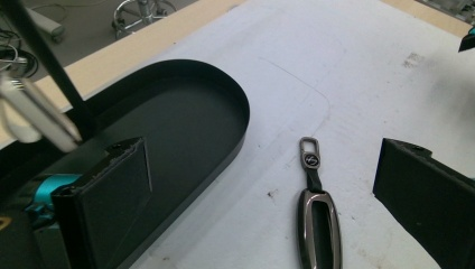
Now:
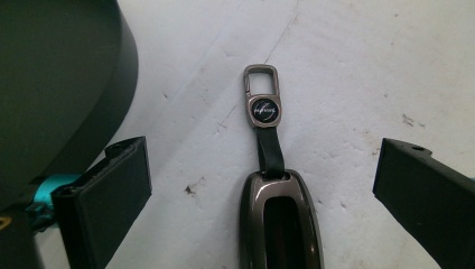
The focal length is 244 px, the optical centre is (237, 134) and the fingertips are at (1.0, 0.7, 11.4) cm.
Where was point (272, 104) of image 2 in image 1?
[315, 158]
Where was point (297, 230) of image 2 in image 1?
[328, 220]
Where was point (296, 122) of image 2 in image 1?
[327, 170]
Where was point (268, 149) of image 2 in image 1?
[313, 179]
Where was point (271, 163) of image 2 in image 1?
[315, 185]
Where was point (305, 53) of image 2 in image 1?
[333, 135]
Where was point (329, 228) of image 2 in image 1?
[345, 228]
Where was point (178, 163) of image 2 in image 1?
[264, 180]
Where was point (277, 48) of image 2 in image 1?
[318, 130]
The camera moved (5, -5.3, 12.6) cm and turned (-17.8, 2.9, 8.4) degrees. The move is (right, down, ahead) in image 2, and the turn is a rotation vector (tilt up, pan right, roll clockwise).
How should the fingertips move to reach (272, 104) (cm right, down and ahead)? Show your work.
In image 1: (315, 158)
Lens distortion: small
Corrected for the turn = (315, 158) rotated by (17.8, -2.9, -8.4) degrees = (300, 71)
Shift in y = 71 - 104 = -33 px
Pixels from centre = 71 - 134 = -63 px
Depth = (focal length * move down - pixels from centre * move ahead) / shift = (244 * (-5.3) - (-63) * 12.6) / (-33) = (-1293.2 - (-793.8)) / (-33) = -499.4 / (-33) = 15.1 cm
Right of the camera = (x - centre x) * depth / focal length = (272 - 237) * 15.1 / 244 = 2.2 cm
Down from the camera = (y - centre y) * depth / focal length = (104 - 134) * 15.1 / 244 = -1.9 cm
Offset = (right, down, depth) - fingertips = (2.2, -1.9, 15.1) - (1.0, 0.7, 11.4) = (1.2, -2.6, 3.7) cm
Is that point where the fingertips would close? no
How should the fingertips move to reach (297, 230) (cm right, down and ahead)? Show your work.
In image 1: (328, 220)
Lens distortion: small
Corrected for the turn = (328, 220) rotated by (17.8, -2.9, -8.4) degrees = (316, 128)
Shift in y = 128 - 230 = -102 px
Pixels from centre = 128 - 134 = -6 px
Depth = (focal length * move down - pixels from centre * move ahead) / shift = (244 * (-5.3) - (-6) * 12.6) / (-102) = (-1293.2 - (-75.6)) / (-102) = -1217.6 / (-102) = 11.9 cm
Right of the camera = (x - centre x) * depth / focal length = (297 - 237) * 11.9 / 244 = 2.9 cm
Down from the camera = (y - centre y) * depth / focal length = (230 - 134) * 11.9 / 244 = 4.7 cm
Offset = (right, down, depth) - fingertips = (2.9, 4.7, 11.9) - (1.0, 0.7, 11.4) = (1.9, 4.0, 0.5) cm
Is that point where the fingertips would close? no
